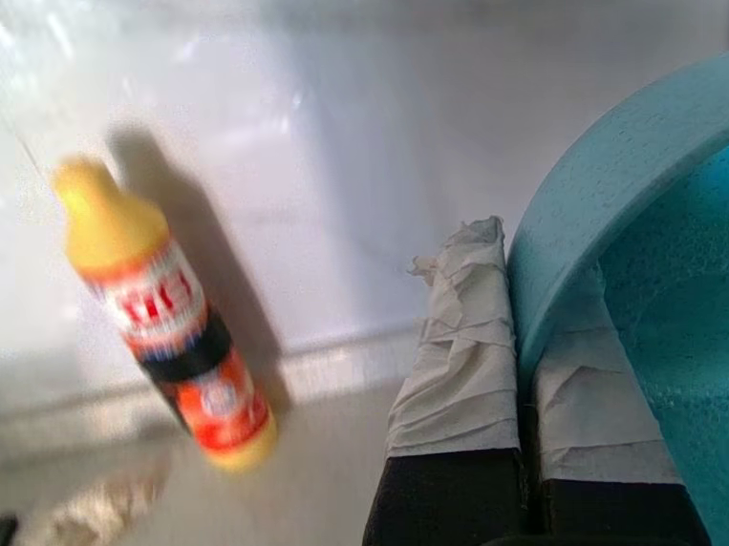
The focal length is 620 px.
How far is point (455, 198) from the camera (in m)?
0.47
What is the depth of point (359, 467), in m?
0.46
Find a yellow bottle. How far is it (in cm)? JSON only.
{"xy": [122, 250], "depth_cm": 38.1}
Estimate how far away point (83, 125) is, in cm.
40.7
